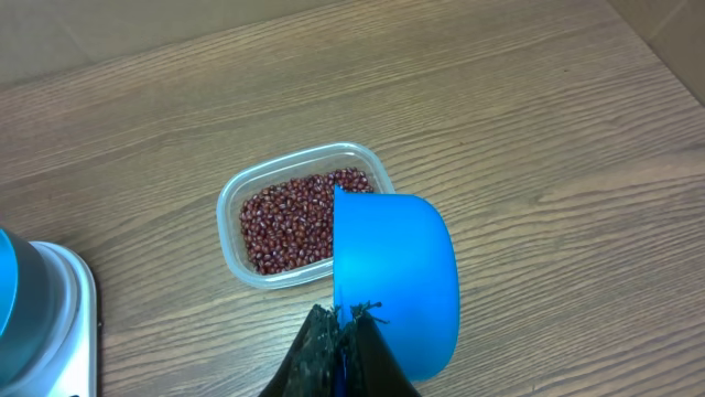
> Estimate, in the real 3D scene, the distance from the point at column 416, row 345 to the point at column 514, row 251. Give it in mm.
~315 mm
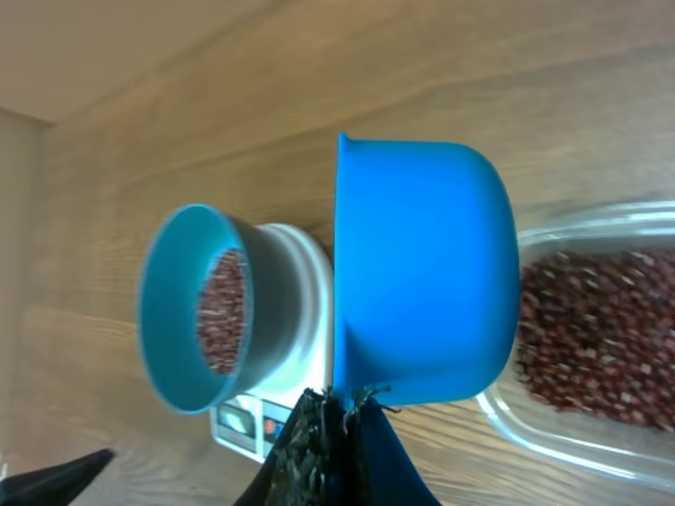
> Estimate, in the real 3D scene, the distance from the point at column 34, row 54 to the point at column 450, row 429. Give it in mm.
~760 mm
